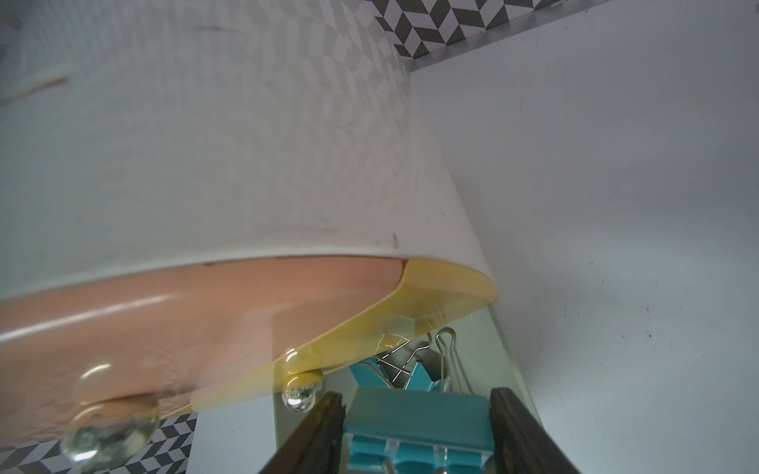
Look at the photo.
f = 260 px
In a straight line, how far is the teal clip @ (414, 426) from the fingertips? 15 millimetres
